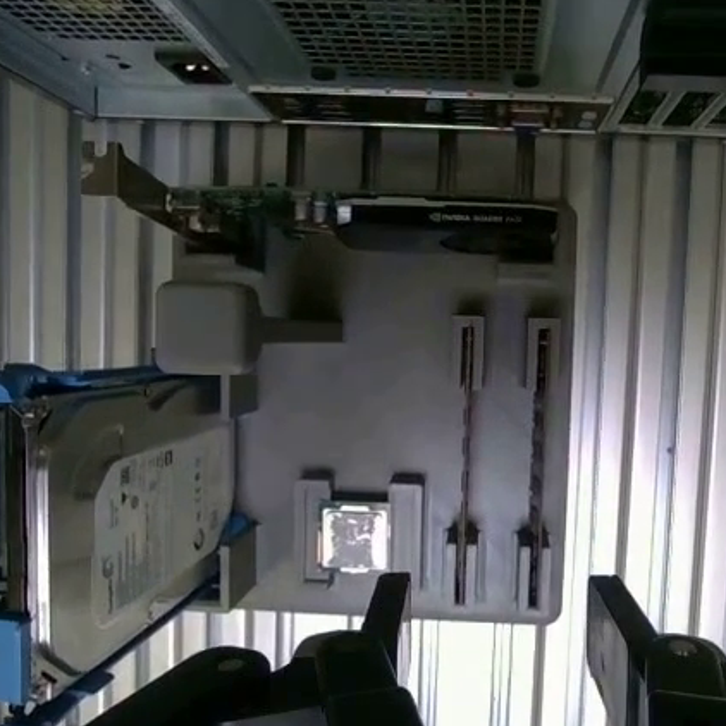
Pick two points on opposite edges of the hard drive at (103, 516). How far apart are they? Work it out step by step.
Actual span ≈ 10.1 cm
Opposite edges: (96, 669), (110, 382)
Apparent span = sqrt((110 - 96)^2 + (669 - 382)^2) = 287 px
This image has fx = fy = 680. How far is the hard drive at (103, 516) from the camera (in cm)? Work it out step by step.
Distance = focal length * actual span / apparent span = 680 * 10.1 / 287 = 23.9 cm
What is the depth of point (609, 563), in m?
0.35
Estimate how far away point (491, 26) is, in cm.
22.6
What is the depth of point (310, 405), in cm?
34.7
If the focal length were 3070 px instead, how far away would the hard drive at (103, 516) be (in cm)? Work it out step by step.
Distance = focal length * actual span / apparent span = 3070 * 10.1 / 287 = 108.0 cm
